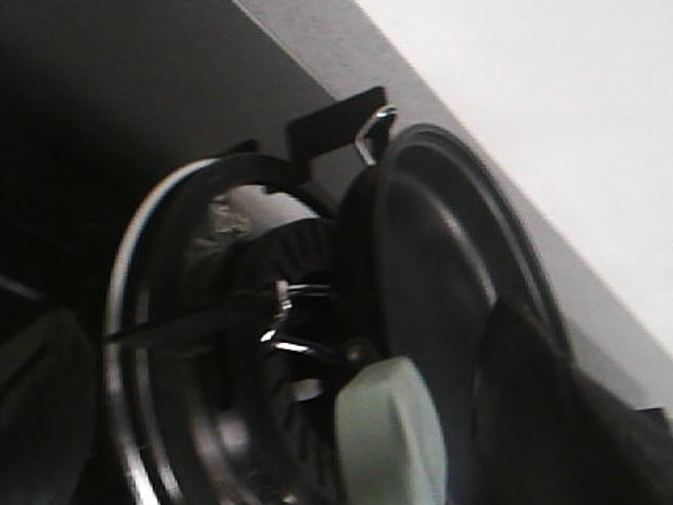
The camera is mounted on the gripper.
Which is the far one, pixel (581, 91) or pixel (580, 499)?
pixel (581, 91)
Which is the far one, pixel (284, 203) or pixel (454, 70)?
pixel (454, 70)
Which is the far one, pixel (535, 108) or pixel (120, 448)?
pixel (535, 108)
